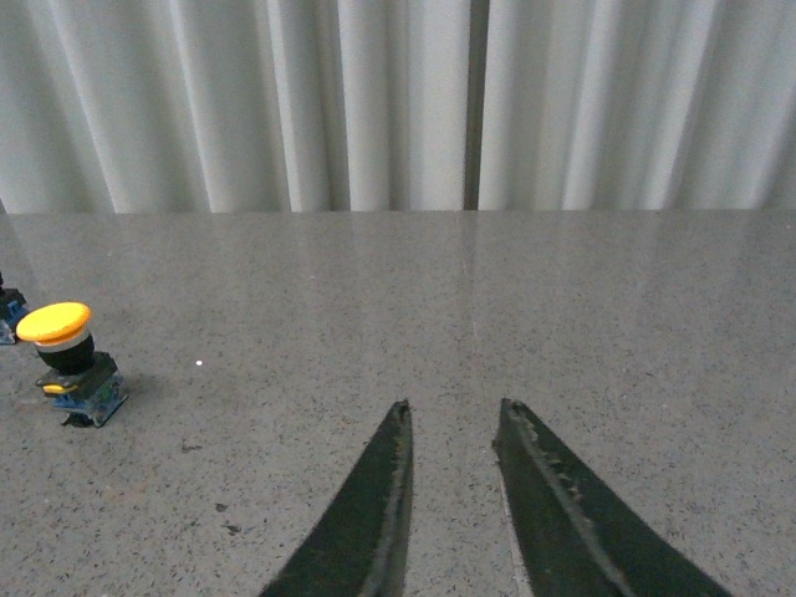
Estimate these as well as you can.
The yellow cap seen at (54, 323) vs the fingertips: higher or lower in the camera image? Higher.
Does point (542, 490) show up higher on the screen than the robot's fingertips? No.
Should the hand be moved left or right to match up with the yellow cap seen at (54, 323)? Left.
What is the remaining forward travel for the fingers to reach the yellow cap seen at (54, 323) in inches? 6.5 inches.
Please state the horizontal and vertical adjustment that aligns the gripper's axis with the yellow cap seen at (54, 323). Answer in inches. 8.3 inches to the left and 3.3 inches down.
